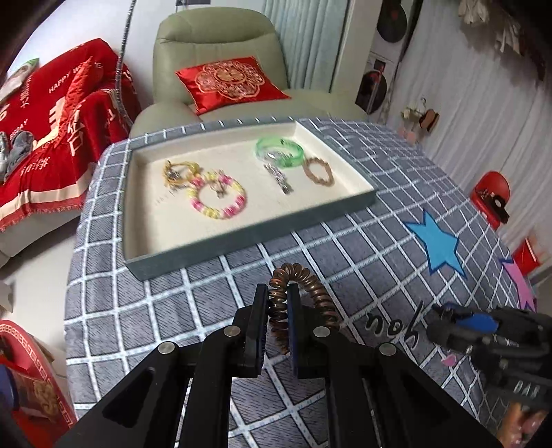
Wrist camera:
> closest to cam between point (257, 380) and point (288, 76)?
1: point (288, 76)
2: point (257, 380)
2
> What's the distance to point (323, 163) from the camera position?
1: 467 mm
2: 313 mm
3: 697 mm
4: 1041 mm
2
> Check if point (269, 242) is closer to camera than point (242, 79).
1: Yes
2: No
1
> Estimate the distance between the camera and point (261, 164).
1: 294 mm
2: 170 mm
3: 98 mm
4: 509 mm
1
> Distance of point (162, 197) from the lens?
1: 230 mm
2: 742 mm
3: 413 mm
1
